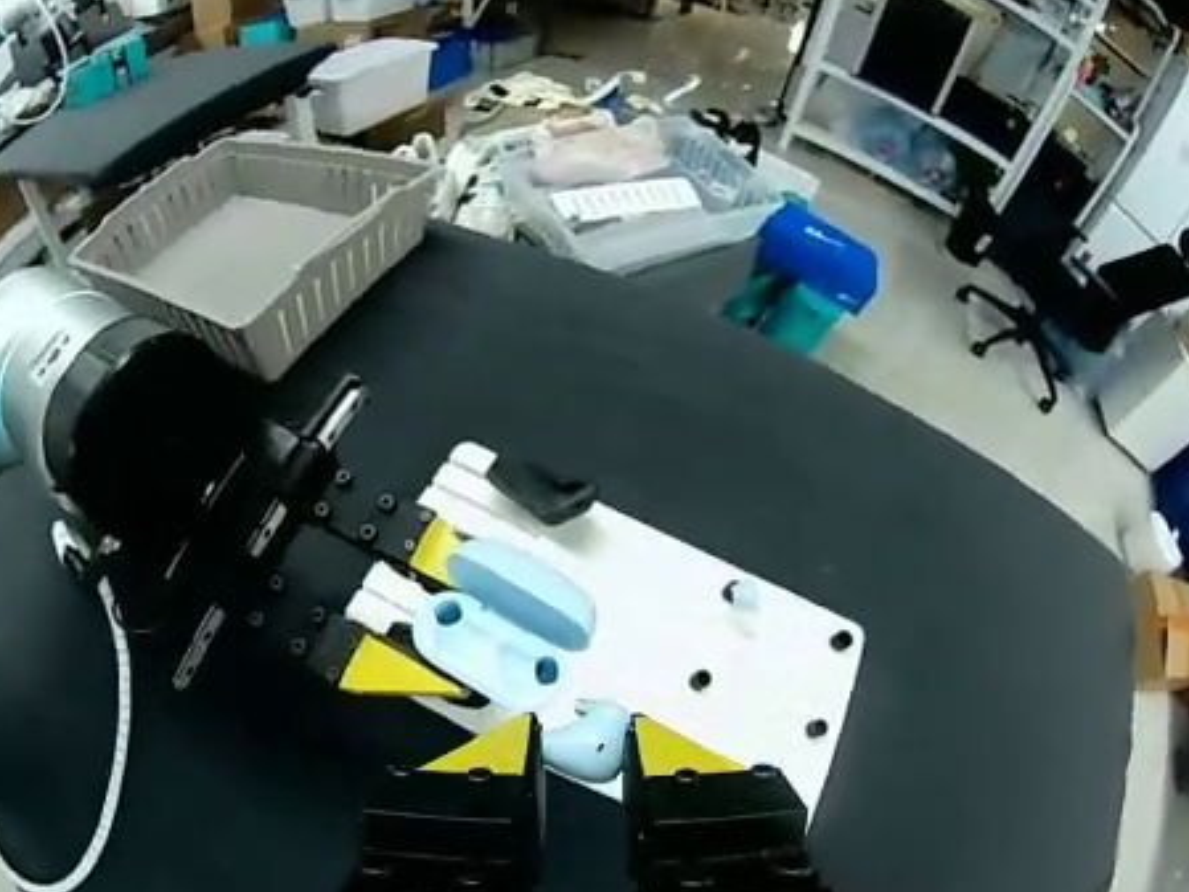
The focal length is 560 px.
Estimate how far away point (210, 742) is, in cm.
25.7
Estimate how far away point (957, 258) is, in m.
2.155
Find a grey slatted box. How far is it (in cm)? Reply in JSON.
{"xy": [252, 242], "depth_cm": 46.9}
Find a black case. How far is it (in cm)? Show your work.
Location: (544, 493)
Edge pixels: (488, 473), (587, 511)
Span in the image = sqrt((587 - 488)^2 + (511 - 473)^2) = 106 px
Real span: about 6.3 cm
Depth = focal length * real span / span in the image = 560 * 6.3 / 106 = 33.3 cm
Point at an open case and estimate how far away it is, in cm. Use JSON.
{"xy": [517, 594], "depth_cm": 15.3}
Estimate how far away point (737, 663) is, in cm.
31.5
